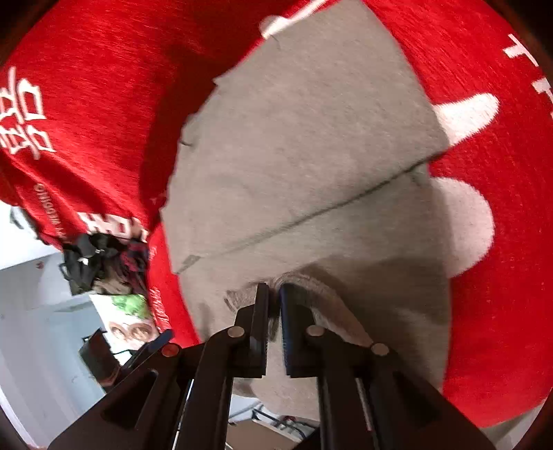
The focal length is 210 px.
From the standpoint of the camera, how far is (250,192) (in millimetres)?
167

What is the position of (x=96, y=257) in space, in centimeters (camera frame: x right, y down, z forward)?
(-69.4, 8.2, 63.9)

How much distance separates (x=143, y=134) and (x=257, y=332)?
1.086 feet

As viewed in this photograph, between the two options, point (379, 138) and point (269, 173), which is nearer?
point (379, 138)

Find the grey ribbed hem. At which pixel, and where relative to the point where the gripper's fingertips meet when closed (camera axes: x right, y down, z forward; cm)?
[311, 287], offset (2.4, -0.5, -0.3)

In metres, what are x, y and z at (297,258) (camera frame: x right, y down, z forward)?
(0.017, 0.015, 0.141)

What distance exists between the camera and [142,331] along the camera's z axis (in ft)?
2.830

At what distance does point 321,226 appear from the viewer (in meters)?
0.125

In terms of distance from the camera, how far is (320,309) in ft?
0.389

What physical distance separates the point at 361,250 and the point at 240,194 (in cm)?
11.0

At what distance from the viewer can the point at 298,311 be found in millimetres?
98

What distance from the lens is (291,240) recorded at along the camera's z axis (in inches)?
5.68

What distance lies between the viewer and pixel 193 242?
26.0 centimetres

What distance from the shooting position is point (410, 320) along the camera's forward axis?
8.6cm

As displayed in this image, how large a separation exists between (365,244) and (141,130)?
1.096ft

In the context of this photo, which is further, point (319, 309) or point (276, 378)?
point (276, 378)

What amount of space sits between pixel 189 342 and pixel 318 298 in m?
0.527

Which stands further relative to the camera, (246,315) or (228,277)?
(228,277)
